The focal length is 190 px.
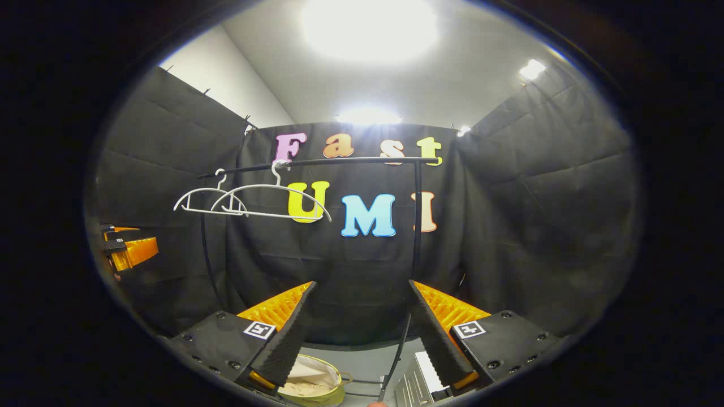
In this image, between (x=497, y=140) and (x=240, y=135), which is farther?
(x=240, y=135)

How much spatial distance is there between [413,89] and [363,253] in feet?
8.125

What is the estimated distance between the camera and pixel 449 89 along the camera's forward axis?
1.794m

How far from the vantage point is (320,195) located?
3.837ft

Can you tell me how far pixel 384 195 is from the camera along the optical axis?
1156mm

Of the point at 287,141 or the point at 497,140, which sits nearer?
the point at 497,140

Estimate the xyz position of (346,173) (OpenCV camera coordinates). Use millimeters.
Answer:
(-121, -260, 1209)

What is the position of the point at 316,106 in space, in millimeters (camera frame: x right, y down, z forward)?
(-777, -1866, 2448)

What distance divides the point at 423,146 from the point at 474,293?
119.4 cm

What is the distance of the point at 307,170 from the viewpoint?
4.016 ft

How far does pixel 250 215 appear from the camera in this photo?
3.556 feet

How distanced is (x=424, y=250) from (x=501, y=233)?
0.504m

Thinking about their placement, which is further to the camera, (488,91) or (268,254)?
(488,91)

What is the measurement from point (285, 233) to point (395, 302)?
0.880m

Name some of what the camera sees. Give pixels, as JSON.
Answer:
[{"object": "ribbed grey panel", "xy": [416, 384]}]

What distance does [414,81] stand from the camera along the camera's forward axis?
178.8 cm

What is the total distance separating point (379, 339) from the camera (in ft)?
3.203

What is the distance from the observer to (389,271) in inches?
41.32
